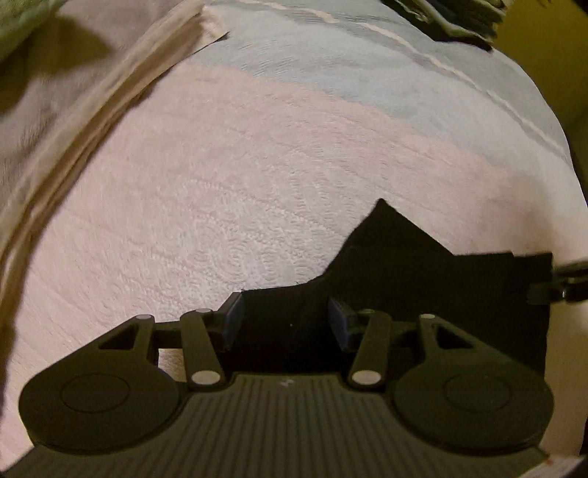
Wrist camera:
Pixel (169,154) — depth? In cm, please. 22.5
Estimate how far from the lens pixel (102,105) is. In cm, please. 19.3
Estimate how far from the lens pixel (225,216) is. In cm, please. 21.1
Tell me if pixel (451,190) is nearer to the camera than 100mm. nope
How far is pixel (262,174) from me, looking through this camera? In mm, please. 229
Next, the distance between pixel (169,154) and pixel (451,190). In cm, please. 28.1
